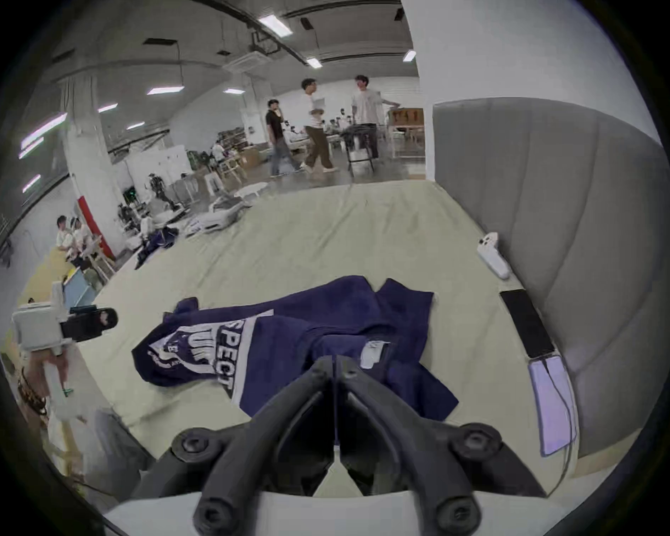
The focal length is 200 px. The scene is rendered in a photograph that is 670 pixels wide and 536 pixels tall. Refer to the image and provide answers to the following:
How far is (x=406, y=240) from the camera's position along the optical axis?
1.624 feet

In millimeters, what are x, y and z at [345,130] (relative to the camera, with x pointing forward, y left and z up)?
(2446, -149, 1949)

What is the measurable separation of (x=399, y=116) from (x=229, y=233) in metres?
3.944

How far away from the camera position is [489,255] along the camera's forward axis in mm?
368

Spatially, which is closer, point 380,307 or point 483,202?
point 380,307

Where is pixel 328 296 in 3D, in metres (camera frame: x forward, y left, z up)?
(0.366, 0.012, -0.053)

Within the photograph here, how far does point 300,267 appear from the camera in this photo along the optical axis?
1.573 feet

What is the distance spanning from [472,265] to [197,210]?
437.4 cm

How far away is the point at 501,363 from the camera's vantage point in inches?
8.48

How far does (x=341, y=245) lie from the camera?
520mm

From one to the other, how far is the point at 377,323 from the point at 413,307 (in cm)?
8.1

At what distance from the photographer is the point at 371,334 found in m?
0.286

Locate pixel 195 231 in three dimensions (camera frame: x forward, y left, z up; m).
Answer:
(0.850, 0.702, 0.187)

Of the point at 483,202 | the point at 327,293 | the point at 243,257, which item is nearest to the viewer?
the point at 327,293

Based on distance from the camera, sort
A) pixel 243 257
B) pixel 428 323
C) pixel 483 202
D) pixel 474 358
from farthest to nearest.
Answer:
1. pixel 243 257
2. pixel 483 202
3. pixel 428 323
4. pixel 474 358

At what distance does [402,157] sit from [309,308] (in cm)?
421.5

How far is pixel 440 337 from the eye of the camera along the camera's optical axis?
0.921 feet

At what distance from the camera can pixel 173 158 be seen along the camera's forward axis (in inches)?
145.57

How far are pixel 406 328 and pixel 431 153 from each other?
45.49 inches

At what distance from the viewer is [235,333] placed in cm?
28.0

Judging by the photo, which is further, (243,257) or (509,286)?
(243,257)

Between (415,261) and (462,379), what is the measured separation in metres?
0.269

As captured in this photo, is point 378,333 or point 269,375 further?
point 378,333
